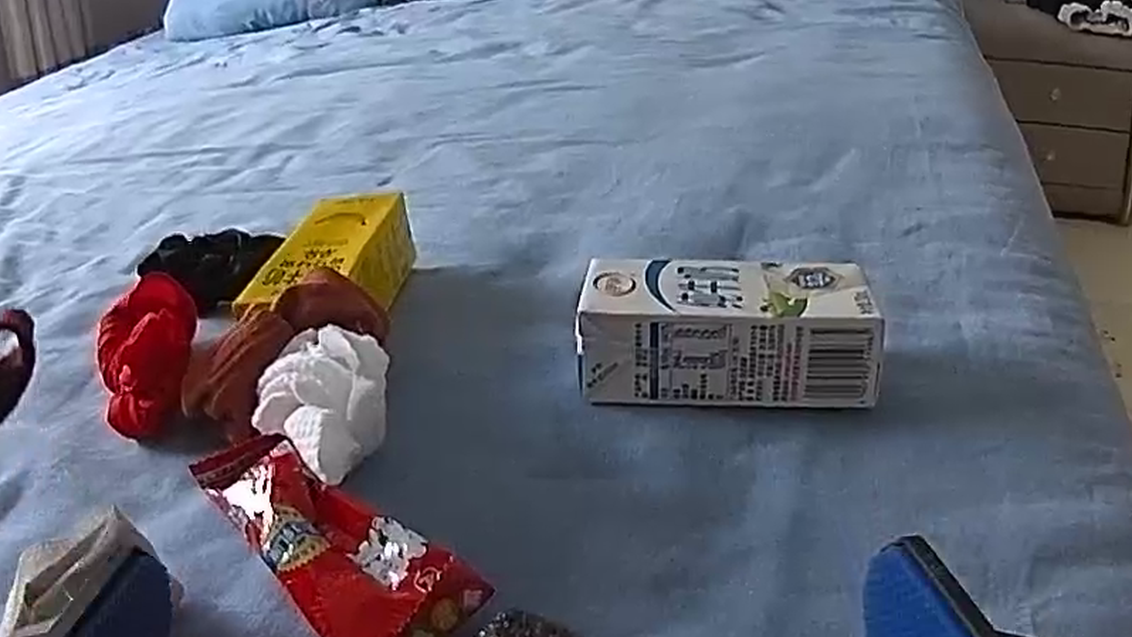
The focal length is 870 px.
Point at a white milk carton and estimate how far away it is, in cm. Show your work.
Location: (731, 334)
Endpoints: (574, 331), (885, 336)
Size in the image = √((885 − 574)² + (336 − 331)²) = 311 px
Physical size ≈ 11.1 cm
Distance = focal length × physical size ÷ size in the image = 870 × 11.1 ÷ 311 = 31.1 cm
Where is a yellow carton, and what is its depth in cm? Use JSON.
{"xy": [348, 241], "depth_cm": 39.9}
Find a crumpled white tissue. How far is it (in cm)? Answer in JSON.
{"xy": [326, 397], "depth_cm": 28.0}
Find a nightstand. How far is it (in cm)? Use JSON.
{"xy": [1071, 107], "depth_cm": 146.7}
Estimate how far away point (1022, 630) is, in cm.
19.4
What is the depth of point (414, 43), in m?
1.168
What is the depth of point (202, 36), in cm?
188.1
